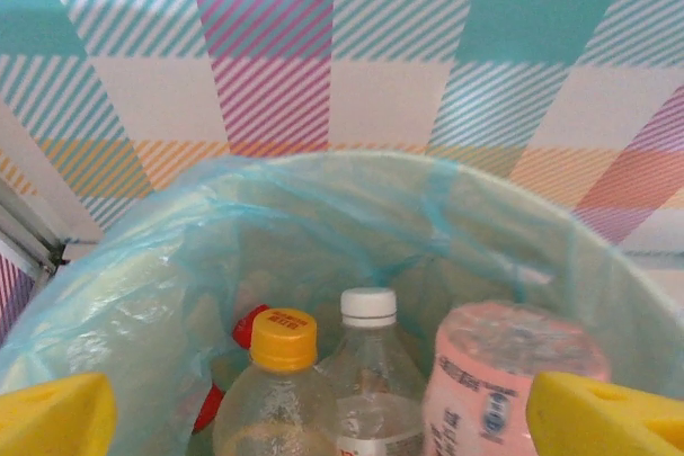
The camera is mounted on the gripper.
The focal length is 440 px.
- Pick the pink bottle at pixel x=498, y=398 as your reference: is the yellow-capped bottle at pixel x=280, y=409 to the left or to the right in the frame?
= left
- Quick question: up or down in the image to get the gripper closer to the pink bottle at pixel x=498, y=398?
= down
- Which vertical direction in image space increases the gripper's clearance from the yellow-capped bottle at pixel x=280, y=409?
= up
